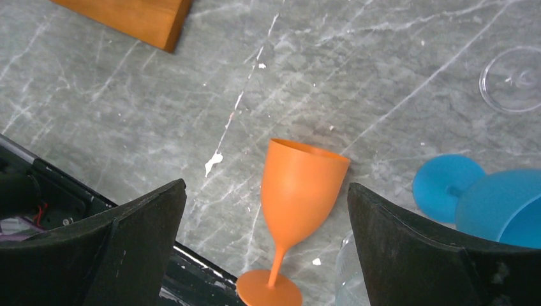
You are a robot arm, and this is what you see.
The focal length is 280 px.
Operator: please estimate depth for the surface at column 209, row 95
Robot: I'd estimate 34.8 centimeters.
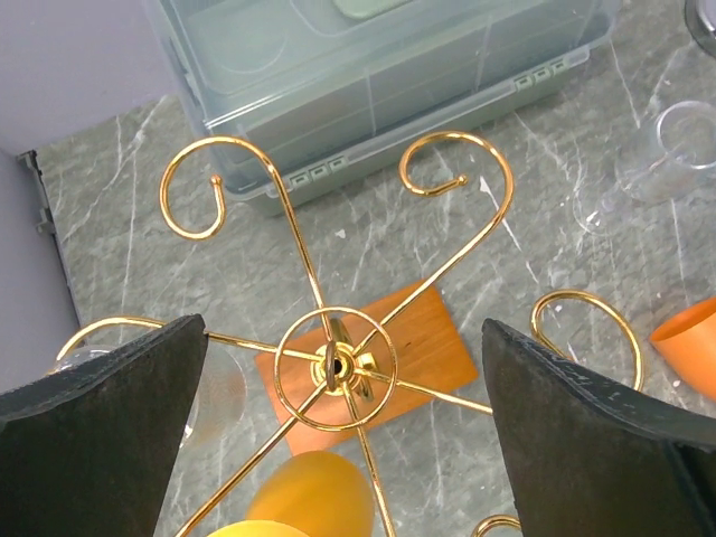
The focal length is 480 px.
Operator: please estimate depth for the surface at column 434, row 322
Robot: I'd estimate 52.1 centimeters.
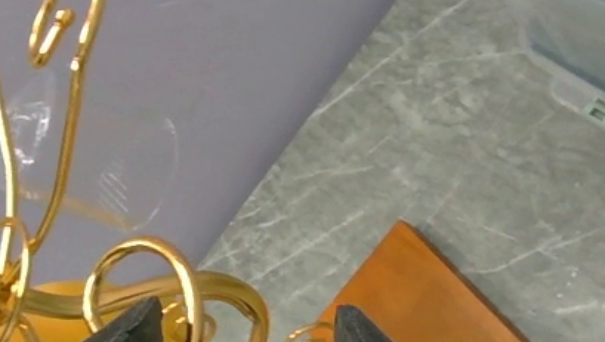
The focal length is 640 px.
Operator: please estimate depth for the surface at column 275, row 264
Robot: I'd estimate 59.9 centimeters.
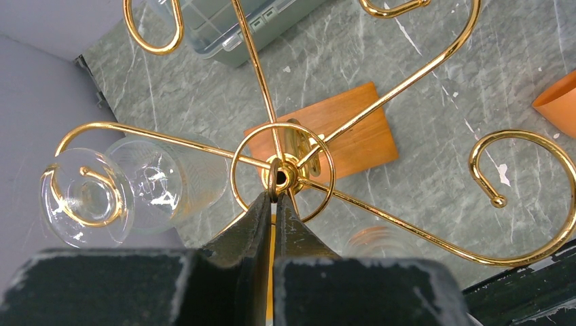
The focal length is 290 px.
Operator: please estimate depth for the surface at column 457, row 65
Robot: I'd estimate 42.7 centimeters.
